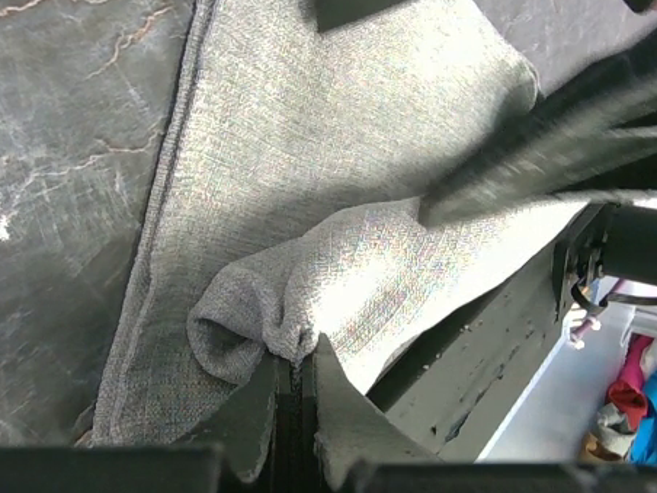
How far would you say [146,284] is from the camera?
14.1 centimetres

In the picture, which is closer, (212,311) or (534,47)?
(212,311)

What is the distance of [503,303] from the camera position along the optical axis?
358 millimetres

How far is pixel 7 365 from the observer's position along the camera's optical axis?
11.6 cm

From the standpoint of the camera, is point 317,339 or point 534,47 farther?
point 534,47

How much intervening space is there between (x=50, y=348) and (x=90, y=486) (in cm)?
10.4

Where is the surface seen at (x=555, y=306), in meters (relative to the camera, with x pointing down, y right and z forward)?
(0.047, 0.177, 0.449)

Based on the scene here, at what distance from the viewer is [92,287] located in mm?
129

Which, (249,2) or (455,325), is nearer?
(249,2)

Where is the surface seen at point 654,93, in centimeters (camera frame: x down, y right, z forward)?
(-2.8, 5.9, 10.7)

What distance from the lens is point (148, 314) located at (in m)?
0.14

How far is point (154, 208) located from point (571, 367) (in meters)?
0.54

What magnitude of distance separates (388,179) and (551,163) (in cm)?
9.8

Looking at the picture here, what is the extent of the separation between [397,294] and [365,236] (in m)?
0.02

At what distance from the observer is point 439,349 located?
29.8cm

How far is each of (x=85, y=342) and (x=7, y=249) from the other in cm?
2.9

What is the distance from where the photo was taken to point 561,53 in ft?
1.15

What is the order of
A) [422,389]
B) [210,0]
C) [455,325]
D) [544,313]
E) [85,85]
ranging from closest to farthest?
[85,85] → [210,0] → [422,389] → [455,325] → [544,313]

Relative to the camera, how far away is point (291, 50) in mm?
165

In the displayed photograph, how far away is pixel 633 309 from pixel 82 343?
823 mm

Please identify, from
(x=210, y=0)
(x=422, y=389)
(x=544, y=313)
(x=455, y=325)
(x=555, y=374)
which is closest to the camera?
(x=210, y=0)

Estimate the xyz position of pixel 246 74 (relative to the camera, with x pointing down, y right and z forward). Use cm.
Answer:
(-4.6, -2.2, 15.3)

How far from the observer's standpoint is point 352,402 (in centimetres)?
9.6
